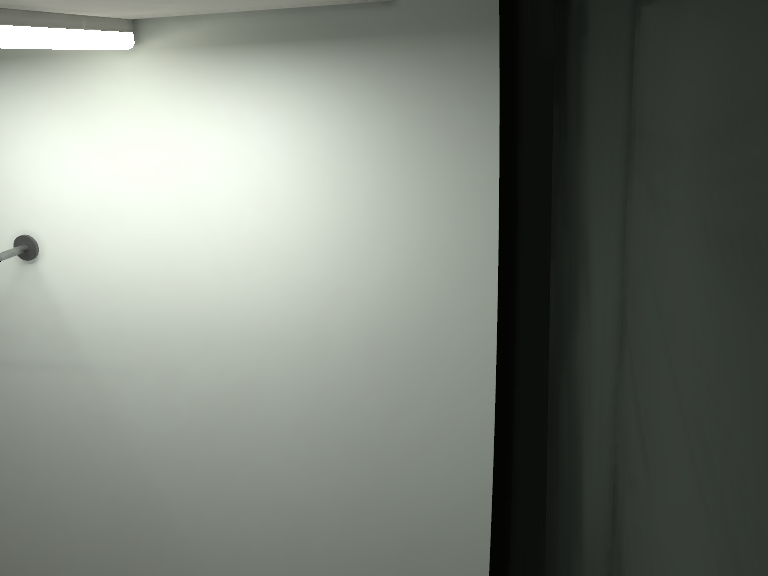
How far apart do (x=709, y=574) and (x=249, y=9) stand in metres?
1.402

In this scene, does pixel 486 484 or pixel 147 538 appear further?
pixel 147 538

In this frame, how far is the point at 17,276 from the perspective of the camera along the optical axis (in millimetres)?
1994

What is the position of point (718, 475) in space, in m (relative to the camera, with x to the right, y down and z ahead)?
(0.318, 0.178, 0.696)

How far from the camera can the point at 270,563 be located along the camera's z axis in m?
2.096

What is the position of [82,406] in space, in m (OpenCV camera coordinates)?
(-0.855, 0.336, 2.077)

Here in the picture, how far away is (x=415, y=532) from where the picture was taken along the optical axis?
1.959 m

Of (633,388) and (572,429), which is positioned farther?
(572,429)

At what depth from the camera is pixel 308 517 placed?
6.628 ft

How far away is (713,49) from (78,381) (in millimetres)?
1839

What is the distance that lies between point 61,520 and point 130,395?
1.736 ft

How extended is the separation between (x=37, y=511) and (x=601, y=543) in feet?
5.418

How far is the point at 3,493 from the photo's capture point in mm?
2242

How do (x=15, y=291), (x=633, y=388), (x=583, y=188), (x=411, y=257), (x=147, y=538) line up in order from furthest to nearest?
1. (x=147, y=538)
2. (x=15, y=291)
3. (x=411, y=257)
4. (x=583, y=188)
5. (x=633, y=388)

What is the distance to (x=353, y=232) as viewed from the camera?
68.76 inches

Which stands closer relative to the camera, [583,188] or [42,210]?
[583,188]

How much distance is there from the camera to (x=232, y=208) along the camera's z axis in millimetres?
1796

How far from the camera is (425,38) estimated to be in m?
1.580

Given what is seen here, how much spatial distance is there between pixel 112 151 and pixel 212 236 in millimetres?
325

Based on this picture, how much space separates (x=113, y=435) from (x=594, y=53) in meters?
1.611

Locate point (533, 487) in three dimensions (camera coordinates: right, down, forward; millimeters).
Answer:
(10, 13, 49)

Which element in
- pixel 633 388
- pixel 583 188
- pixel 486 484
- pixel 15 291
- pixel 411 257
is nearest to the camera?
pixel 633 388

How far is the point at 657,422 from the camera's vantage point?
1.090 m
